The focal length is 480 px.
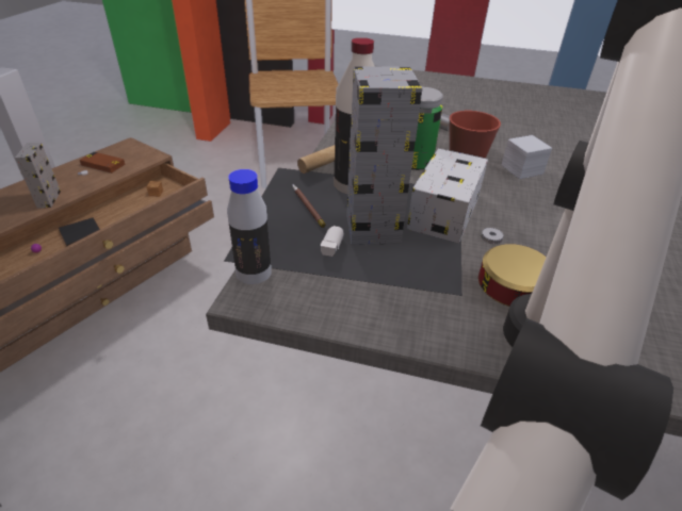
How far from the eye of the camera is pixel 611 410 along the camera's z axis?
193 millimetres

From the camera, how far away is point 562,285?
228 millimetres

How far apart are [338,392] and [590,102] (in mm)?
1072

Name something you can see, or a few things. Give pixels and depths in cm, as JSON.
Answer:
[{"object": "plug", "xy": [331, 241], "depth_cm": 61.7}, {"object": "box", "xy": [380, 152], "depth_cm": 55.6}, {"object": "pen", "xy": [309, 207], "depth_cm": 69.3}]

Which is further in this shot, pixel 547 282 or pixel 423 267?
pixel 423 267

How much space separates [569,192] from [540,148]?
1.380 ft

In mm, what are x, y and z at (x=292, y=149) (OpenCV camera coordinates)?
(-285, -624, 2826)

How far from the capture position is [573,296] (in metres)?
0.220

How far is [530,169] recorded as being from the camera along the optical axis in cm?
78.5

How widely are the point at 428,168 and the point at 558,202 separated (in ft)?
0.926

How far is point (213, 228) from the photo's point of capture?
2.202m

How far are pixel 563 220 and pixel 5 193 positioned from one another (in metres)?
1.716

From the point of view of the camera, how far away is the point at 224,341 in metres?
1.689

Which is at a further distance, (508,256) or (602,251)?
(508,256)

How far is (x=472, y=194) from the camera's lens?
2.044 feet

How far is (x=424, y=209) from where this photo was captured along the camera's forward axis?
64.0 centimetres

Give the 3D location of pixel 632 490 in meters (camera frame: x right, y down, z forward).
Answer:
(0.116, 0.094, 0.192)

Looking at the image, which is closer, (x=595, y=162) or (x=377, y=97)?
(x=595, y=162)
